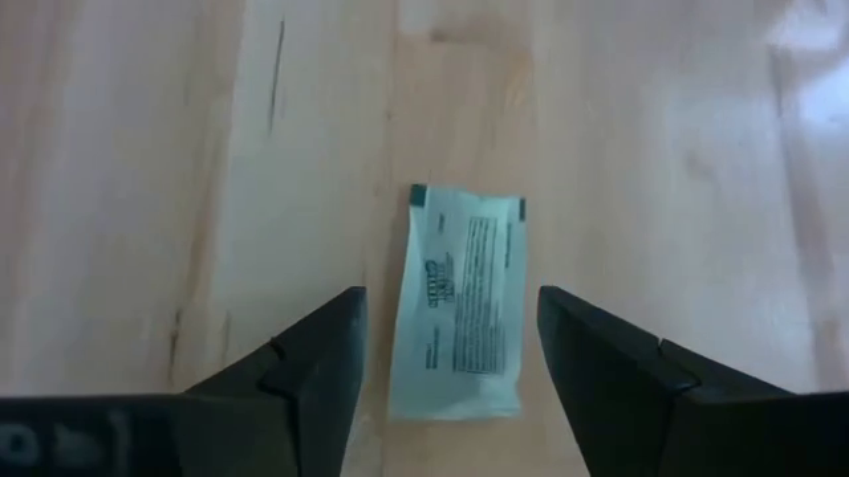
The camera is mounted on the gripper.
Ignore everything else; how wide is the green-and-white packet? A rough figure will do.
0.03 meters
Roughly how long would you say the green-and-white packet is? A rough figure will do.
0.06 meters
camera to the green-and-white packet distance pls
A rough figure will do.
0.12 meters
